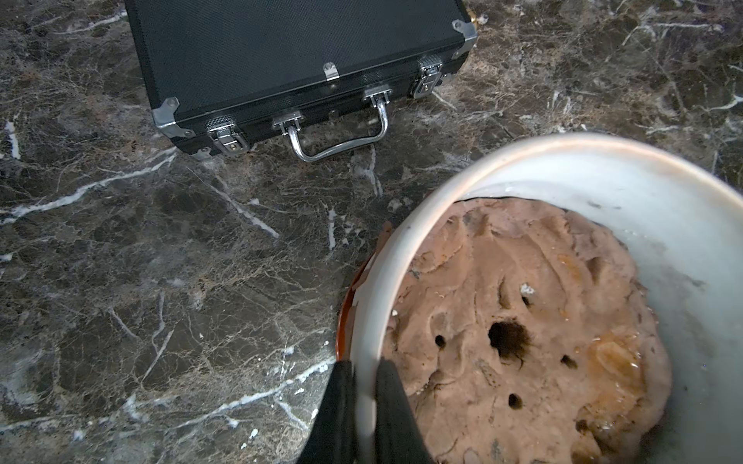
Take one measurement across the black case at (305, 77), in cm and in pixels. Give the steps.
Real size: about 29.3 cm
Edges: (143, 77), (451, 77)
Size in pixels = 451 - 143 = 308 px
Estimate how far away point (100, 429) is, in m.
0.218
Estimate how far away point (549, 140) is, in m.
0.107
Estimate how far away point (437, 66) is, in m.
0.256
